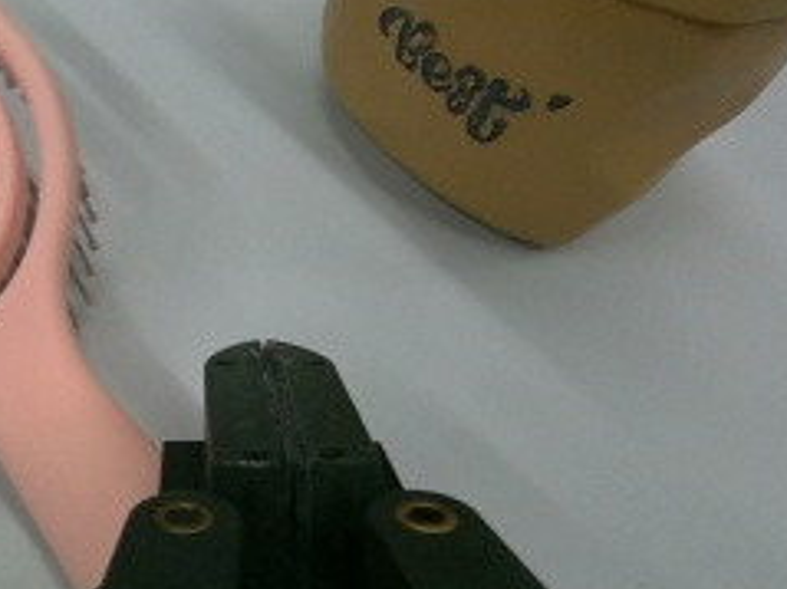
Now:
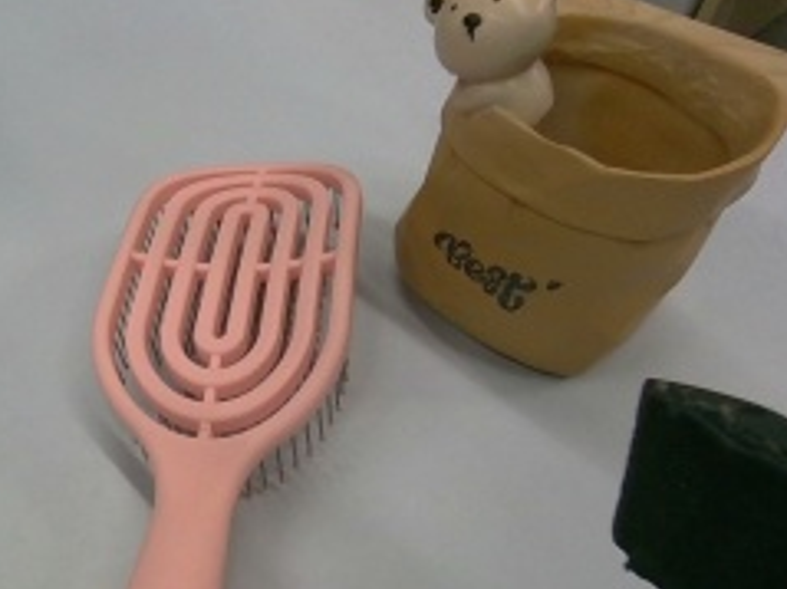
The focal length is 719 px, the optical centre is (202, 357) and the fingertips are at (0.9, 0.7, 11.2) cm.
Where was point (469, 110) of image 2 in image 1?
out of view
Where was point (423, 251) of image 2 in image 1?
[361, 41]
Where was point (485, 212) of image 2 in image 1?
out of view
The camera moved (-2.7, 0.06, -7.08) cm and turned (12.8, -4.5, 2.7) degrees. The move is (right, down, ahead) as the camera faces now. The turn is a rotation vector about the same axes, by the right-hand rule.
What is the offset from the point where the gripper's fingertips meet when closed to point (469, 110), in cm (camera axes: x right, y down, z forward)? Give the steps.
Same point in image 1: out of view, so can't triangulate
Depth by eye ≈ 18.2 cm
Right of the camera = (x − centre x) × depth / focal length = (469 − 202) × 18.2 / 719 = 6.8 cm
Down from the camera = (y − centre y) × depth / focal length = (110 − 357) × 18.2 / 719 = -6.3 cm
Offset = (right, down, depth) − fingertips = (6.8, -6.3, 18.2) − (0.9, 0.7, 11.2) = (5.9, -7.0, 7.0) cm
Between the fingers? no
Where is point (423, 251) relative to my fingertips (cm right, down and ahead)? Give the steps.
Same point in image 1: (361, 41)
Lens distortion: small
With the camera's turn undone = (361, 41) rotated by (-12.8, 4.5, -2.7) degrees = (397, 206)
Parallax in y = 206 − 251 = -45 px
Pixels from centre = 206 − 357 = -151 px
Depth = (focal length × move down − pixels from centre × move ahead) / parallax = (719 × 0.06 − (-151) × (-7.08)) / (-45) = (43.14 − 1069.08) / (-45) = -1025.94 / (-45) = 22.8 cm
Right of the camera = (x − centre x) × depth / focal length = (423 − 202) × 22.8 / 719 = 7.0 cm
Down from the camera = (y − centre y) × depth / focal length = (251 − 357) × 22.8 / 719 = -3.4 cm
Offset = (right, down, depth) − fingertips = (7.0, -3.4, 22.8) − (0.9, 0.7, 11.2) = (6.1, -4.1, 11.6) cm
Between the fingers? no
